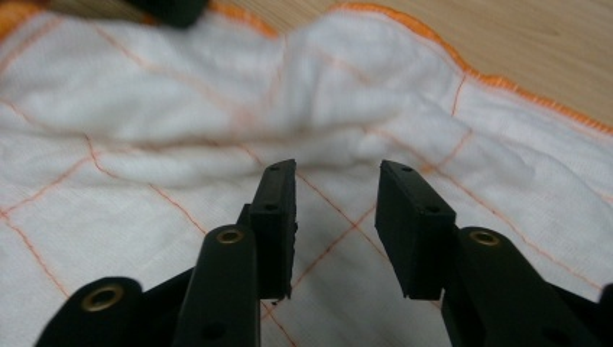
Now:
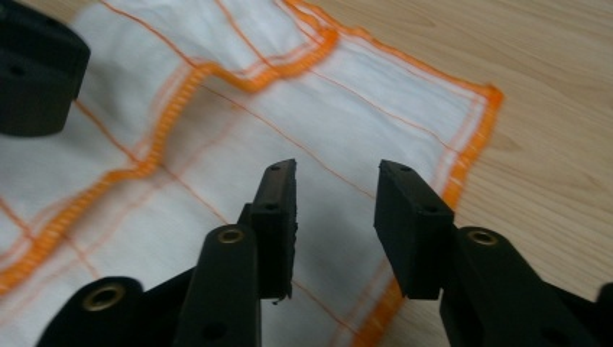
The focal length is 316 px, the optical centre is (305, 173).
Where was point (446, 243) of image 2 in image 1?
on the gripper
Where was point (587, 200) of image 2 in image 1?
out of view
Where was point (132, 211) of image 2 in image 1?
hidden
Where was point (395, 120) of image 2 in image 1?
[528, 135]
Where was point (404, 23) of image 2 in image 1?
[525, 31]
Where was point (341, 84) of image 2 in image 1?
[468, 92]
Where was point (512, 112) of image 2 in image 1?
out of view
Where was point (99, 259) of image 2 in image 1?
hidden
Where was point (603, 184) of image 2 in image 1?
out of view
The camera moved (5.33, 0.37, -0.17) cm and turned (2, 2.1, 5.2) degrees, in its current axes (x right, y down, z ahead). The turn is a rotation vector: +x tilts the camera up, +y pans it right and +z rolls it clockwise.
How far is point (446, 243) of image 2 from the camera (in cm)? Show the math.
Same point in image 1: it moves with the camera, so can't triangulate
Depth by eye ≈ 7.2 cm
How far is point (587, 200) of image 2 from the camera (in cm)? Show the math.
Same point in image 1: out of view, so can't triangulate
Depth by eye ≈ 13.2 cm
